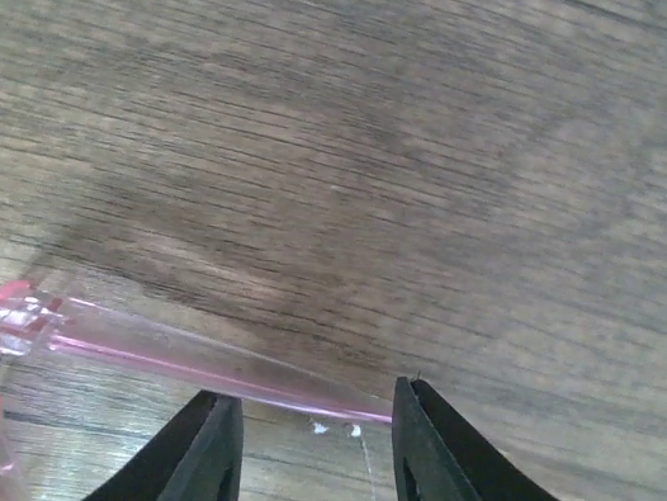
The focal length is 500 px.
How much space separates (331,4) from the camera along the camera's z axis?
0.096 m

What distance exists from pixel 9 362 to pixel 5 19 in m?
0.068

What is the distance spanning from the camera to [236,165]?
0.325ft

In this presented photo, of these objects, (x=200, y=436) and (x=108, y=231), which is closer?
(x=200, y=436)

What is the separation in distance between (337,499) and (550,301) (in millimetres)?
65

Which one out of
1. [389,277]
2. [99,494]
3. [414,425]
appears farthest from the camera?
[389,277]

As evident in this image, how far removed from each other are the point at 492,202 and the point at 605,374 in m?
0.048

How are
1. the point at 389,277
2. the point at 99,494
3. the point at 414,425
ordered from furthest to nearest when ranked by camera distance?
the point at 389,277 > the point at 414,425 > the point at 99,494

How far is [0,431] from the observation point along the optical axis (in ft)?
0.331

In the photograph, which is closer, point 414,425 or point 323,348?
point 414,425

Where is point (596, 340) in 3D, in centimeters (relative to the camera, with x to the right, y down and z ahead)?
(5.9, 2.0, 11.4)

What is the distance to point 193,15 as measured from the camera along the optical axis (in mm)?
94

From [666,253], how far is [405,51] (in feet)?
0.241

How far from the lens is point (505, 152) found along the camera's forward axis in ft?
0.345

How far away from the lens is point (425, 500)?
0.263 feet

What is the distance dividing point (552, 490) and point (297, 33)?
4.59 inches

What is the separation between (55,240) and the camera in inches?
3.82

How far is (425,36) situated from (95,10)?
0.066m

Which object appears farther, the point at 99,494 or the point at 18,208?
the point at 18,208

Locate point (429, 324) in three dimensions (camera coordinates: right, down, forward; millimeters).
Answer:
(21, 16, 109)

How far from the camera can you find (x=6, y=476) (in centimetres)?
10.3

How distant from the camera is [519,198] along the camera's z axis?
10.7 centimetres

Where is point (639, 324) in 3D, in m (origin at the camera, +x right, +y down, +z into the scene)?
(0.069, 0.016, 0.115)
